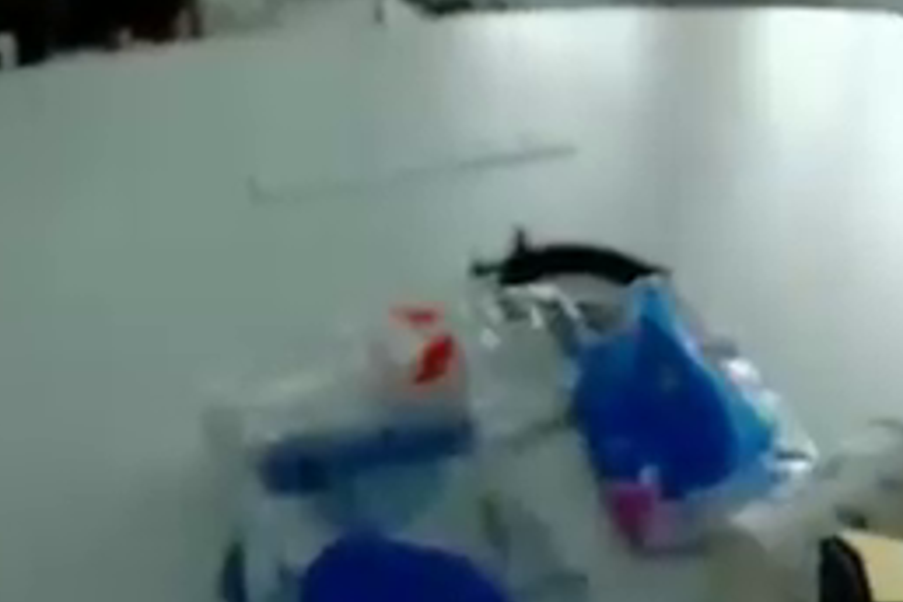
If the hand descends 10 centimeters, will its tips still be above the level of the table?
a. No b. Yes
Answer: b. Yes
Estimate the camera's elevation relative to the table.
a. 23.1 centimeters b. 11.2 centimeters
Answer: a. 23.1 centimeters
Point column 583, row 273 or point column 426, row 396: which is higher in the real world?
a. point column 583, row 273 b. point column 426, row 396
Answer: b. point column 426, row 396
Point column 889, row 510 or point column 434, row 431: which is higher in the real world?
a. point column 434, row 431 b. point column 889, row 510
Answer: b. point column 889, row 510
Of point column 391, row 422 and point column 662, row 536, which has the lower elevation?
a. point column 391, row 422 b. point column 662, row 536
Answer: b. point column 662, row 536
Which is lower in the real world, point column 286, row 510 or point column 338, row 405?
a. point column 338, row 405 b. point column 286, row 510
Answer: b. point column 286, row 510
